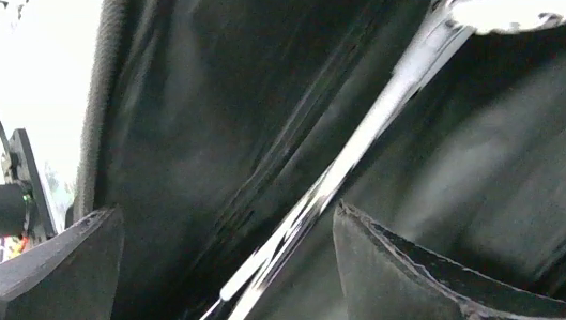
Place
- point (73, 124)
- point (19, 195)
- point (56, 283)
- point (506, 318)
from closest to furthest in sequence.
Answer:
point (506, 318) → point (56, 283) → point (73, 124) → point (19, 195)

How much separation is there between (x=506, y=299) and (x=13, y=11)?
0.69 meters

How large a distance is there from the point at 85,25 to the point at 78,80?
0.186ft

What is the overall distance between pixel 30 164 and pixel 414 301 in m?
0.53

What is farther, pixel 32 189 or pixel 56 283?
pixel 32 189

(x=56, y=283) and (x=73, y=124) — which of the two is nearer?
(x=56, y=283)

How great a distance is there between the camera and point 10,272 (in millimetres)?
85

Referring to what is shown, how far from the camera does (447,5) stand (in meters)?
0.13

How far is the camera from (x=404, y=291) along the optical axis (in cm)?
9.1

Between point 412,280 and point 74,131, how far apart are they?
444 millimetres

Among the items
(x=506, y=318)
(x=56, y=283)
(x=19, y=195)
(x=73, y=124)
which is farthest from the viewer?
(x=19, y=195)

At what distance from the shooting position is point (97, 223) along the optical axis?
0.12 meters

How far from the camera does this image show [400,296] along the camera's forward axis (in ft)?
0.31

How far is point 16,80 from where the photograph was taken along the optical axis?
555 millimetres

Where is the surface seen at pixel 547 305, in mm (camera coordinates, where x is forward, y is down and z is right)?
(75, 22, 40)

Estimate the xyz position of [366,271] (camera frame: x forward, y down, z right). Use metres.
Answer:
(0.116, 0.027, 0.020)

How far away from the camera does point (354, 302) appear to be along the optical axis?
12.7cm

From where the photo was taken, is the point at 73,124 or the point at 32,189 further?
the point at 32,189

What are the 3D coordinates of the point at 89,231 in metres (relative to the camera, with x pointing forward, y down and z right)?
(0.111, 0.018, -0.048)

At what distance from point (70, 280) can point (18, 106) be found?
1.791 ft

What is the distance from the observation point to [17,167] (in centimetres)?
52.5

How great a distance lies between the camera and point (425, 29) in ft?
0.45
